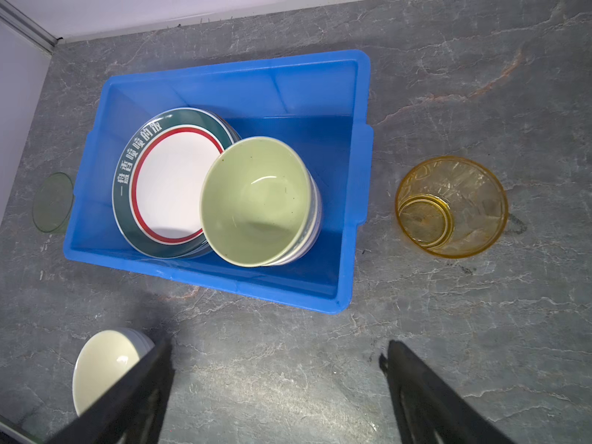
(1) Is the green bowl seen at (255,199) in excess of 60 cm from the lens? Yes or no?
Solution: No
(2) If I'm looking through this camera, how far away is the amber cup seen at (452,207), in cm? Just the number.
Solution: 29.8
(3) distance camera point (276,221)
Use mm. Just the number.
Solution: 275
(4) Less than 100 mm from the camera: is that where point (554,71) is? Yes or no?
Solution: No
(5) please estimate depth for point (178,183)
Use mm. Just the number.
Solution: 348
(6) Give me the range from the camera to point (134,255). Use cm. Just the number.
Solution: 32.3
